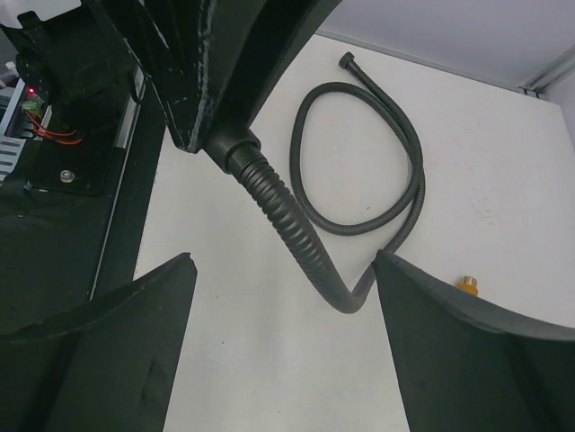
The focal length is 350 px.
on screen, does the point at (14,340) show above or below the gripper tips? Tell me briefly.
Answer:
The point at (14,340) appears below the gripper tips in the picture.
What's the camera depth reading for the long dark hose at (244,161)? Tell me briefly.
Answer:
Roughly 0.135m from the viewpoint.
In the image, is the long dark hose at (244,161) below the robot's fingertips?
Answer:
No.
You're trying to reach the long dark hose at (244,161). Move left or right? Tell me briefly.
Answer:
Left for the long dark hose at (244,161).
